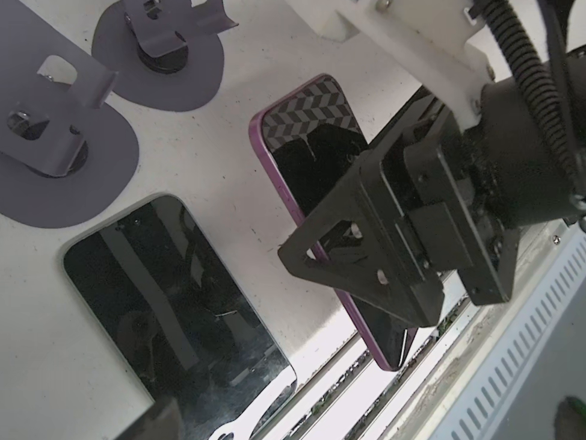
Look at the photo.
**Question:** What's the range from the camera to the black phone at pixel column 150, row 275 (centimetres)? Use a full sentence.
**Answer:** In this image, the depth of the black phone at pixel column 150, row 275 is roughly 24.8 cm.

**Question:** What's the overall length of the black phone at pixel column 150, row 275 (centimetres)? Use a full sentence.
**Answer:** The actual length of the black phone at pixel column 150, row 275 is close to 14.8 cm.

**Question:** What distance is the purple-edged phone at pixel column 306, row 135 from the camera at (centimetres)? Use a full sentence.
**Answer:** Relative to the camera, the purple-edged phone at pixel column 306, row 135 sits at a depth of 20.0 cm.

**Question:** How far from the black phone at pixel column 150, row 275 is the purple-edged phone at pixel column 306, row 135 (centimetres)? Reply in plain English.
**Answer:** Straight-line distance, the purple-edged phone at pixel column 306, row 135 to the black phone at pixel column 150, row 275: 13.6 cm.

